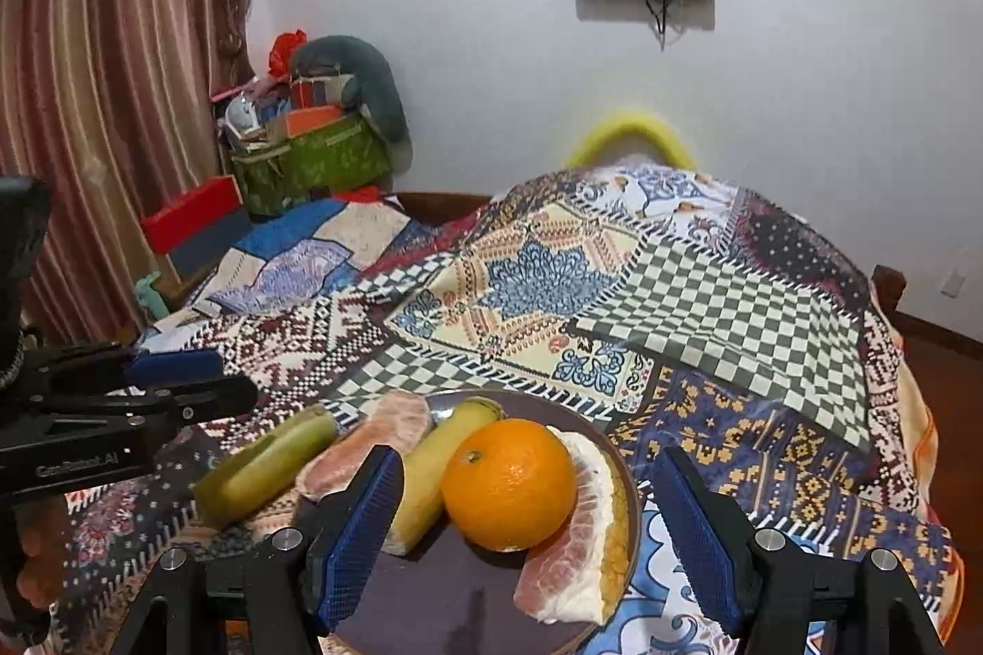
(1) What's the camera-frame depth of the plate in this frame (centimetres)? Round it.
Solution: 18 cm.
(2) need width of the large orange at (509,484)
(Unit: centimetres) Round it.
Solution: 6 cm.
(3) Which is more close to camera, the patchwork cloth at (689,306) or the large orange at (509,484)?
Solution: The large orange.
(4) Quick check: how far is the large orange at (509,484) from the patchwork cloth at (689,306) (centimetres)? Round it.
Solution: 28 cm.
